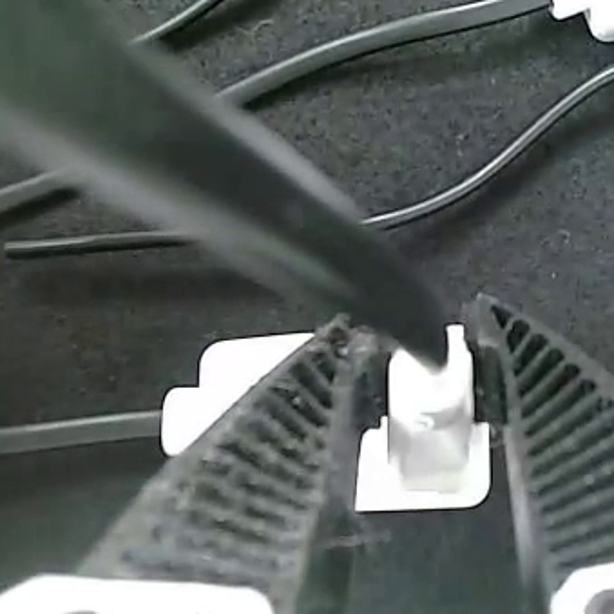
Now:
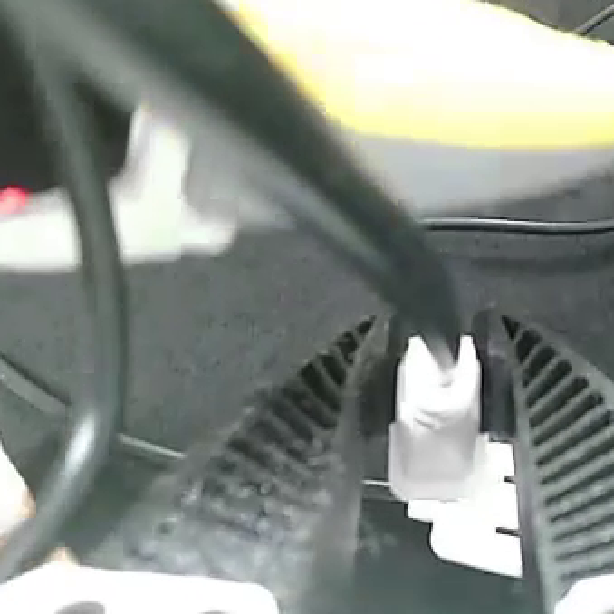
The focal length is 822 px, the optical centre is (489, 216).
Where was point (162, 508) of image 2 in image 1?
on the gripper
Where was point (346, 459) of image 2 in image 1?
on the gripper
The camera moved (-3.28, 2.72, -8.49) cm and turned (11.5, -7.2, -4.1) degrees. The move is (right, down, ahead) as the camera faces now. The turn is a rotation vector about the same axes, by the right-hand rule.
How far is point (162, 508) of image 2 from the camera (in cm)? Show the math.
Match in image 1: it moves with the camera, so can't triangulate
Estimated depth ≈ 8.6 cm
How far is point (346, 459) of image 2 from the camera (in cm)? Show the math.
Match in image 1: it moves with the camera, so can't triangulate
Estimated depth ≈ 9.7 cm
